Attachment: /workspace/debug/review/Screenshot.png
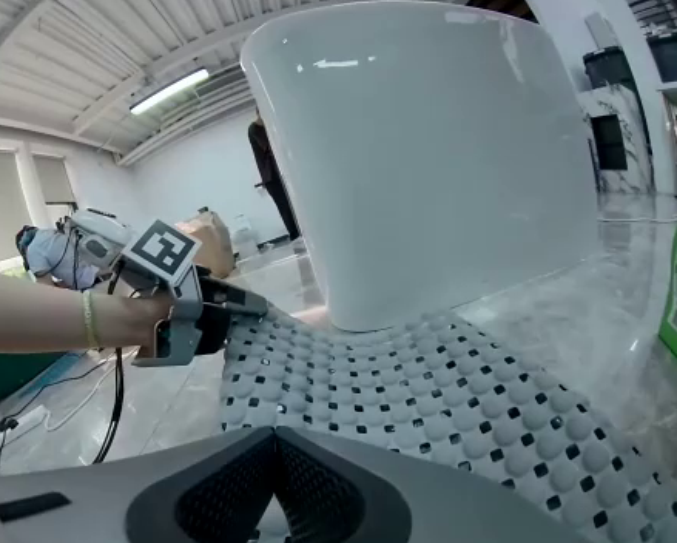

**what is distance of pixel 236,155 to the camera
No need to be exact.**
Around 3.8 m

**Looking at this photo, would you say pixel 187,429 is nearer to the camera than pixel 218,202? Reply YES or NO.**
YES

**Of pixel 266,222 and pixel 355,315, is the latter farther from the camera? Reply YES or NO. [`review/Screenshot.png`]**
NO

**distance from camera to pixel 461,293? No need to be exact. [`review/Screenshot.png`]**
Around 0.4 m

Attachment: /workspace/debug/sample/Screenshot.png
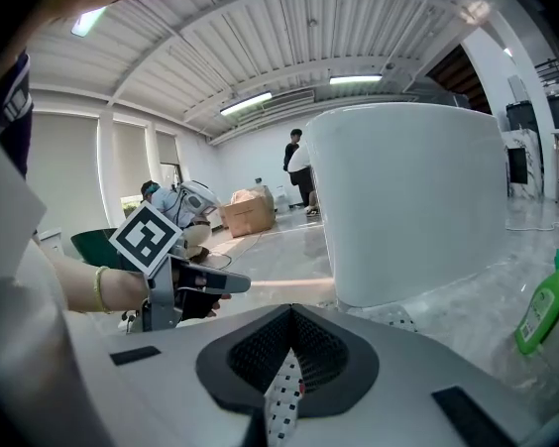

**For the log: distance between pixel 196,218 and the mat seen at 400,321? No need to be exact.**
Around 1.6 m

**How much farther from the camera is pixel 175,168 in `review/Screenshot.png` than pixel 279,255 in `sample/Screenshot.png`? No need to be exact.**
2.6 m

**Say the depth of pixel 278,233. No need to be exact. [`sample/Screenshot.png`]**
Around 1.7 m

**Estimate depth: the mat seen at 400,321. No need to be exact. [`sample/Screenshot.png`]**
Around 0.3 m

